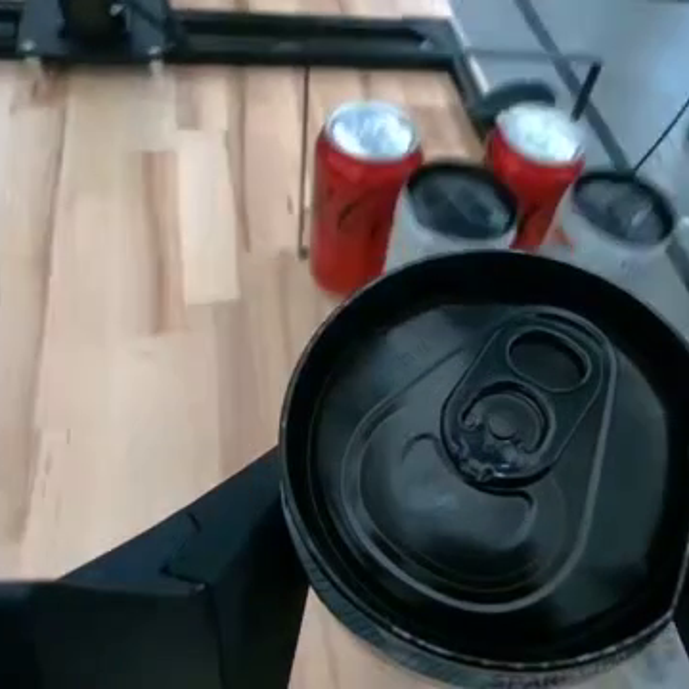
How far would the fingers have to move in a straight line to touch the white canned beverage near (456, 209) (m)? 0.191 metres
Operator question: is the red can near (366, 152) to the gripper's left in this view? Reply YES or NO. YES
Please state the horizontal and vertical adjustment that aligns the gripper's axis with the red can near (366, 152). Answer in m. left by 0.045 metres / up by 0.036 metres
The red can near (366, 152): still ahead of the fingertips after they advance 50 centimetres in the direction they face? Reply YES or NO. NO
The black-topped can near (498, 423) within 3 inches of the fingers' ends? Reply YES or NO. YES
